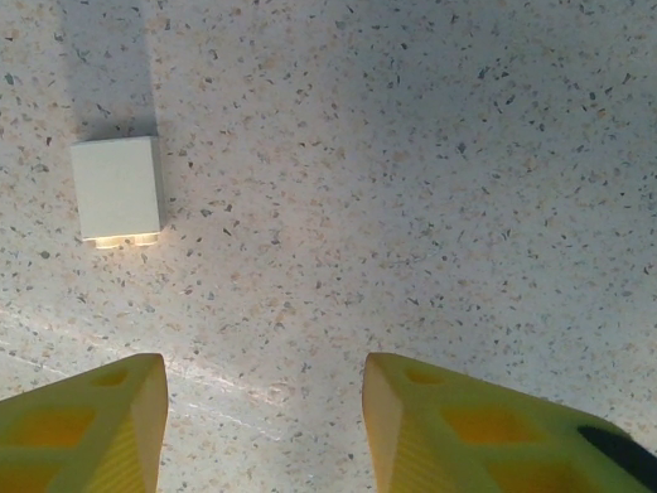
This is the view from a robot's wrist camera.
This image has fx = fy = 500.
How far away along the pointing direction is the lone white brick from the gripper fingertips?
A) 179 millimeters
B) 60 millimeters
C) 309 millimeters
D) 104 millimeters
Answer:
D
Work out how far left or right the lone white brick is from the claw.
A) 56 millimeters to the left
B) 56 millimeters to the right
Answer:
A
